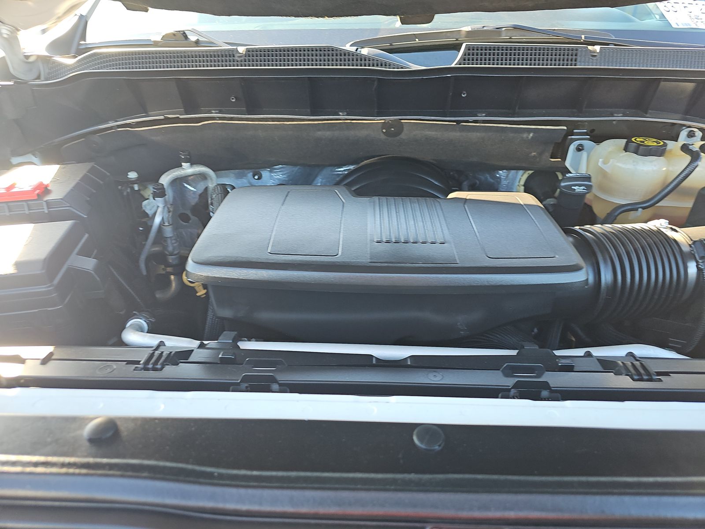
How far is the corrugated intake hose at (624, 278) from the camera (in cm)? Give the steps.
Endpoints: (565, 231), (699, 279)
Physical size ≈ 21.2 cm
Size in pixels = √((699 − 565)² + (279 − 231)²) = 142 px
Focal length ≈ 470 px
Depth = focal length × physical size ÷ size in pixels = 470 × 21.2 ÷ 142 = 70.2 cm
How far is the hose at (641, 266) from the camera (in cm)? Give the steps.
Endpoints: (566, 230), (693, 292)
Physical size ≈ 21.2 cm
Size in pixels = √((693 − 566)² + (292 − 230)²) = 141 px
Depth = focal length × physical size ÷ size in pixels = 470 × 21.2 ÷ 141 = 70.7 cm
